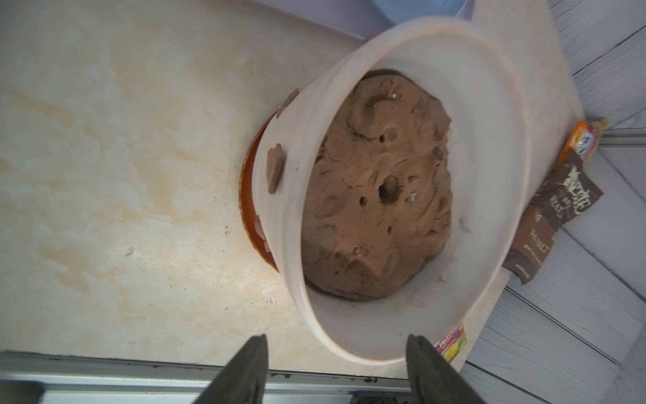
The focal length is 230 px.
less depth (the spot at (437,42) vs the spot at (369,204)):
the spot at (437,42)
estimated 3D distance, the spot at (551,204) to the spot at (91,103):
76.7 cm
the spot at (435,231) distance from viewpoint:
22.0 cm
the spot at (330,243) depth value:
17.2 cm
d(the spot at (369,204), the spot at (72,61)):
25.1 cm
